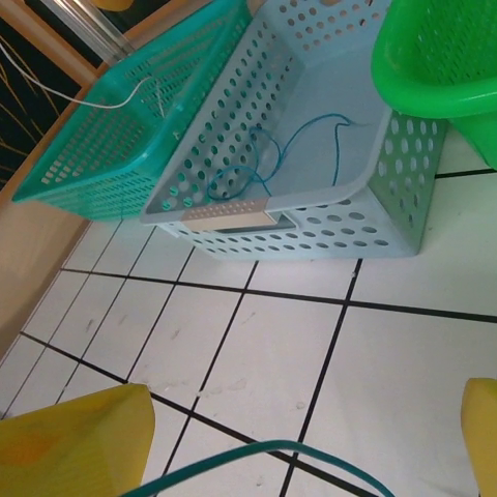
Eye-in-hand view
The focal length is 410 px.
Input: How much reach is still needed along the approach axis to get level with the light blue basket @ (276, 212)?
Output: 0.149 m
Input: The light blue basket @ (276, 212): left or right of the hand?
Output: left
